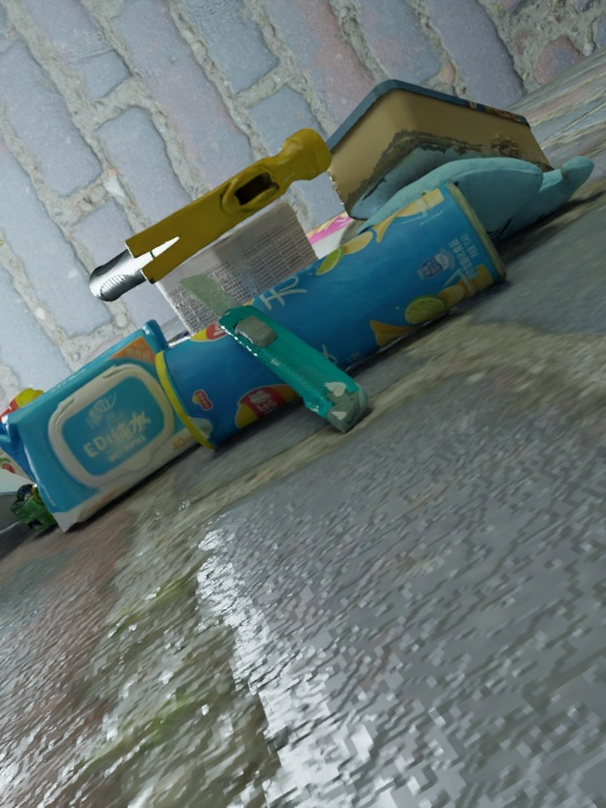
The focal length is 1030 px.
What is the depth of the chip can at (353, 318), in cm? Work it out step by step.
Opposite edges: (172, 406), (483, 227)
Real span parallel to the image plane ≈ 22.3 cm
Apparent span = √((483 − 172)² + (406 − 227)²) = 359 px
Depth = focal length × real span / apparent span = 1030 × 22.3 / 359 = 64.0 cm
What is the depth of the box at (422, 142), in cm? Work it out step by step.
Opposite edges: (328, 174), (528, 121)
Real span parallel to the image plane ≈ 15.0 cm
Apparent span = √((528 − 328)² + (174 − 121)²) = 207 px
Depth = focal length × real span / apparent span = 1030 × 15.0 / 207 = 74.6 cm
